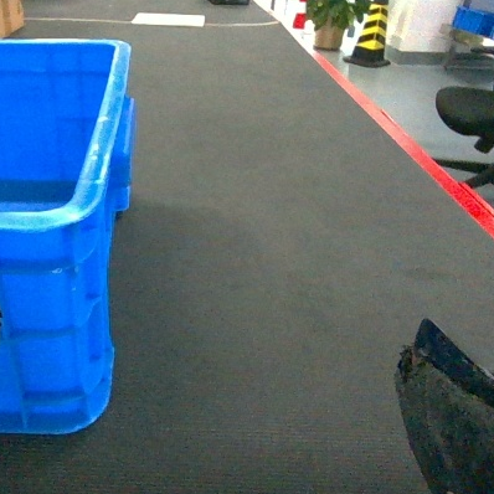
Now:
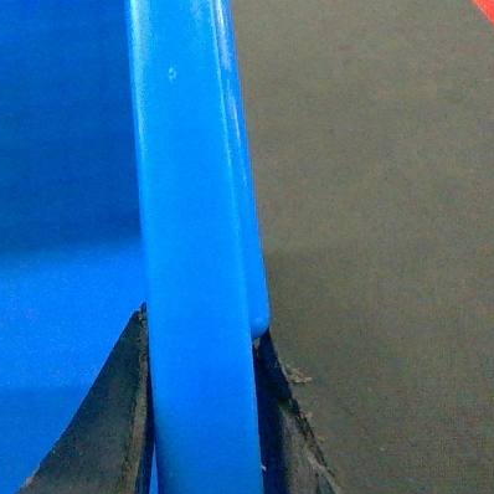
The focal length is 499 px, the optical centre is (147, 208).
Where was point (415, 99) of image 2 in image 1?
[303, 138]
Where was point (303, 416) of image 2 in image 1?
on the gripper
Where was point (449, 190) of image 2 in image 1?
[315, 178]
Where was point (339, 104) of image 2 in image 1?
[249, 135]
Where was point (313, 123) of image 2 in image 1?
[228, 142]
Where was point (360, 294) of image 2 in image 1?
[241, 218]
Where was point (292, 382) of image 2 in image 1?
on the gripper
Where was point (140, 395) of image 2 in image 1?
on the gripper
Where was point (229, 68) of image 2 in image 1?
moved
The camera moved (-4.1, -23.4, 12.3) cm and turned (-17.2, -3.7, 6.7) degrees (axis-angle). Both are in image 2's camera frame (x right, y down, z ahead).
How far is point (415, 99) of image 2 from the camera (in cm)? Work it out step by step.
In image 1: (303, 138)
Lens distortion: small
Corrected for the turn = (303, 138) rotated by (17.2, 3.7, -6.7) degrees = (337, -53)
Disparity in y = -53 - 99 = -152 px
Pixels from centre = -53 - 208 = -261 px
Depth = (focal length × move down - pixels from centre × move ahead) / disparity = (499 × (-23.4) - (-261) × 12.3) / (-152) = (-11676.6 - (-3210.3)) / (-152) = -8466.3 / (-152) = 55.7 cm
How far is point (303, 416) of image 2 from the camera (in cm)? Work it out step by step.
In image 1: it moves with the camera, so can't triangulate
Depth by eye ≈ 7.2 cm
